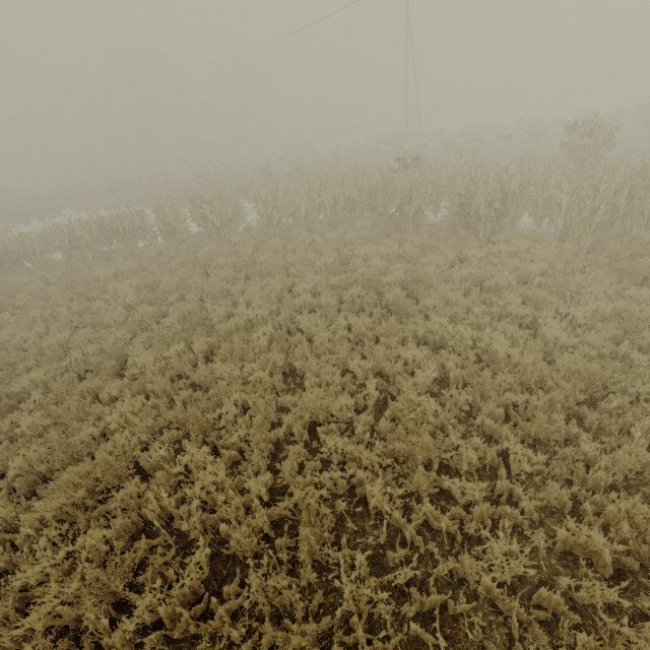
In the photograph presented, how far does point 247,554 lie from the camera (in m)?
3.80

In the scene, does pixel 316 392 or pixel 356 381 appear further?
pixel 356 381

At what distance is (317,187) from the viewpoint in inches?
656

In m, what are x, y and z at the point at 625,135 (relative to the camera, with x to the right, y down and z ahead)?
(19.95, -12.59, 21.61)

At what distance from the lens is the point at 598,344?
5938 millimetres

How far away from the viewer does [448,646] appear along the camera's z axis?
3219mm

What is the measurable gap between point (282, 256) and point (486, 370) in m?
8.36

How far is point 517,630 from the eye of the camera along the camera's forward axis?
10.1ft

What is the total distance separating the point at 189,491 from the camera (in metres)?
4.38

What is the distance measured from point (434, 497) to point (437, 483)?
178 millimetres

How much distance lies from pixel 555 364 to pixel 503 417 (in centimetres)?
184

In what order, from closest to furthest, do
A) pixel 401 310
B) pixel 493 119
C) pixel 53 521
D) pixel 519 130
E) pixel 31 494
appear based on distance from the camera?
1. pixel 53 521
2. pixel 31 494
3. pixel 401 310
4. pixel 519 130
5. pixel 493 119

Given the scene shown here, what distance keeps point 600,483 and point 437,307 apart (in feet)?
14.0

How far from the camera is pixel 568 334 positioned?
20.1 feet

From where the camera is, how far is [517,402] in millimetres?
5141

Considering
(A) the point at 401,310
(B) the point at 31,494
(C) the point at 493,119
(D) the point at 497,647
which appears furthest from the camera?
(C) the point at 493,119

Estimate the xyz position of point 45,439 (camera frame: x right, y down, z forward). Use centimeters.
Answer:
(-524, 214, 609)

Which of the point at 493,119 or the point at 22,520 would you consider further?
the point at 493,119

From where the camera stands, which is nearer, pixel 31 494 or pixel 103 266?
pixel 31 494

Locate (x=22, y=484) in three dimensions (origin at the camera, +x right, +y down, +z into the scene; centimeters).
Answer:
(-495, 262, 532)
